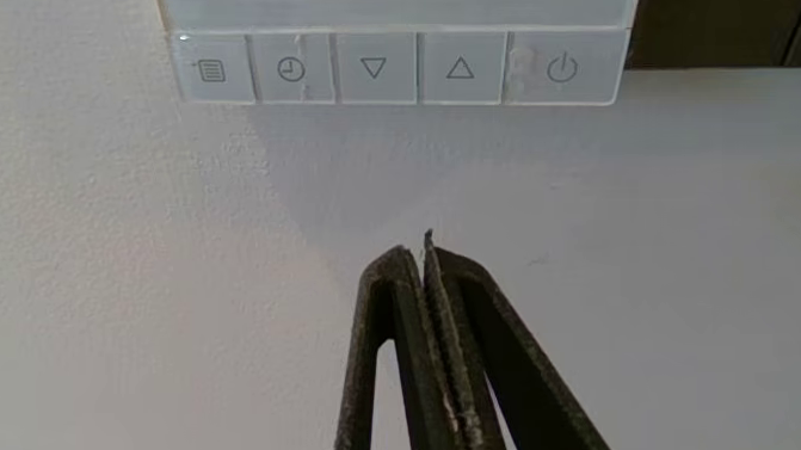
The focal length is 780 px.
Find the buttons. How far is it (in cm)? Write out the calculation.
Pixel: (398, 68)
Opposite edges: (337, 69), (417, 69)
Size in the image = 417 - 337 = 80 px
Real size ≈ 1.5 cm
Depth = focal length * real size / size in the image = 780 * 1.5 / 80 = 14.6 cm
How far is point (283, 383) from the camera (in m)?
0.248
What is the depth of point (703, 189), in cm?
17.7
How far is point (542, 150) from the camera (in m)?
0.175
